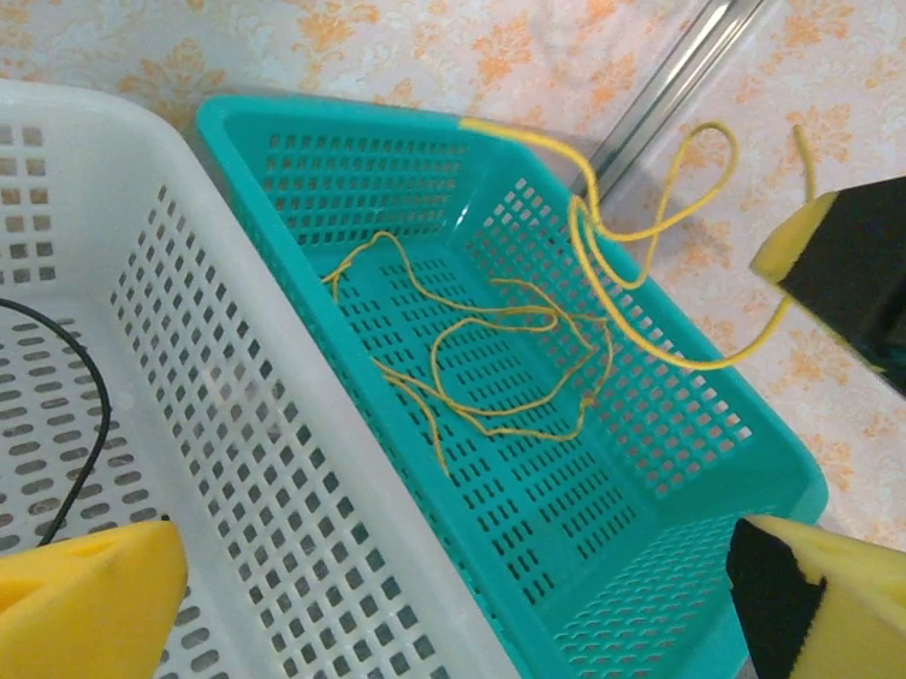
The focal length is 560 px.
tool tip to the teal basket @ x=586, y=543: 28.8 cm.
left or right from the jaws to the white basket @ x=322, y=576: Left.
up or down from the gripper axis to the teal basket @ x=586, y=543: Down.
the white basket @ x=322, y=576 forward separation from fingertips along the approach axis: 7.8 cm.
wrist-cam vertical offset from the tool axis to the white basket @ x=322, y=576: 9.8 cm down.
